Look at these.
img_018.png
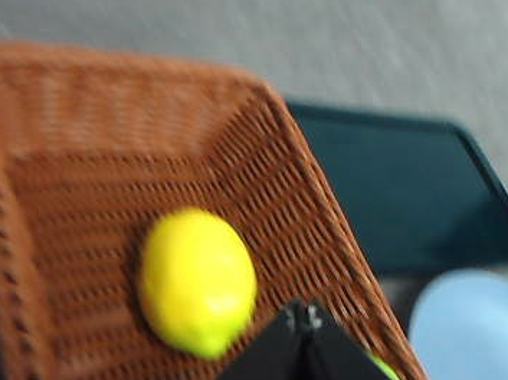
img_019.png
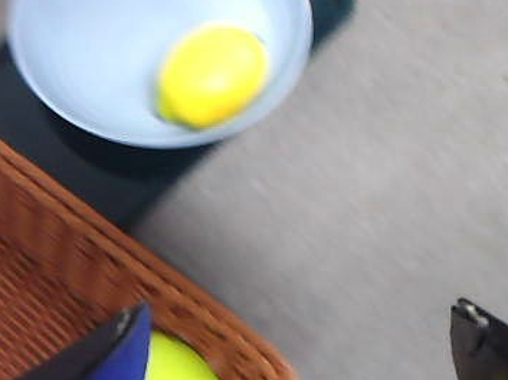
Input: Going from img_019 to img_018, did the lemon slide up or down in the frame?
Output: down
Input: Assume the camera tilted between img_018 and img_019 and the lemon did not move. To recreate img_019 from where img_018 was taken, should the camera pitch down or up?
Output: down
